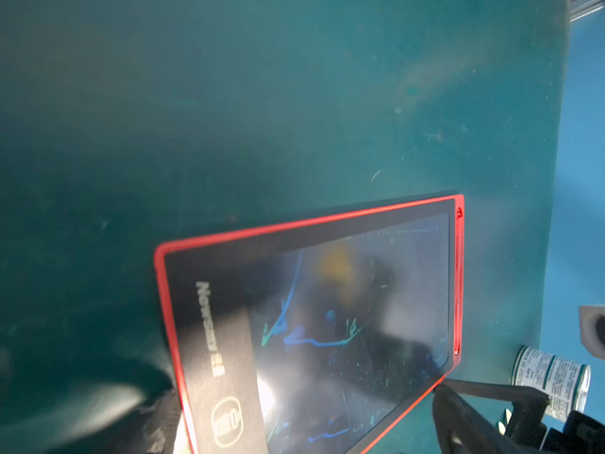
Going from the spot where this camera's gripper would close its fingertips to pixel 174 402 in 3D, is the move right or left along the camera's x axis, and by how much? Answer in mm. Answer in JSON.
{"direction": "left", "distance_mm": 46}

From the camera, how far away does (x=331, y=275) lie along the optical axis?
132 millimetres

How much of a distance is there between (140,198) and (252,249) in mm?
43

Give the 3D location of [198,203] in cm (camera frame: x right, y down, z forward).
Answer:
(-3.8, -0.8, 9.5)

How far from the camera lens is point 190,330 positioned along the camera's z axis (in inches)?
3.72

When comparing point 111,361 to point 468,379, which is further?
point 468,379

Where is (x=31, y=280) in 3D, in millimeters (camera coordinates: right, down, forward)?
(-76, 14, 71)

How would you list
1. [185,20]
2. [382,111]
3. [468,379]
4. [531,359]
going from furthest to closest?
[531,359] → [468,379] → [382,111] → [185,20]

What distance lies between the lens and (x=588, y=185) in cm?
35.5

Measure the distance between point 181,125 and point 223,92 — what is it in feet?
0.066

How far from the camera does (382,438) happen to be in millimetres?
166

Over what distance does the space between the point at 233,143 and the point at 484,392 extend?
0.261m

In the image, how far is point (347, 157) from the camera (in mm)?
136

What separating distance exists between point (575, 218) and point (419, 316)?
369 millimetres

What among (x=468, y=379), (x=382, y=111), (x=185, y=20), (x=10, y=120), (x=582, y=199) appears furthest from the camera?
(x=582, y=199)

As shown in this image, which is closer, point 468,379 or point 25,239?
point 25,239

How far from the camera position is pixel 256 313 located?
109mm

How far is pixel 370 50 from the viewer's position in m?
0.141

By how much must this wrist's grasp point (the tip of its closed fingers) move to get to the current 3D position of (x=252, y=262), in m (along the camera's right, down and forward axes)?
(-0.023, -0.042, 0.016)

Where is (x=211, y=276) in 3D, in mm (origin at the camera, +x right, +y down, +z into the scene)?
(-35, 19, 99)

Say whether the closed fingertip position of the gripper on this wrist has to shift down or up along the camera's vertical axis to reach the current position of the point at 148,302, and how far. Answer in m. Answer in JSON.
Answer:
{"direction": "up", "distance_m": 0.032}

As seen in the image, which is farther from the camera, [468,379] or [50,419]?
[468,379]

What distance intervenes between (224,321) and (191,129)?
6.9cm

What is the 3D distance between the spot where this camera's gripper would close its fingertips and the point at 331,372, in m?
0.049

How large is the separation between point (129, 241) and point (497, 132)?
29.8 cm

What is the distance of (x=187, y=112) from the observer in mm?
93

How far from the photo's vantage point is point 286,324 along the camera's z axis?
0.118 metres
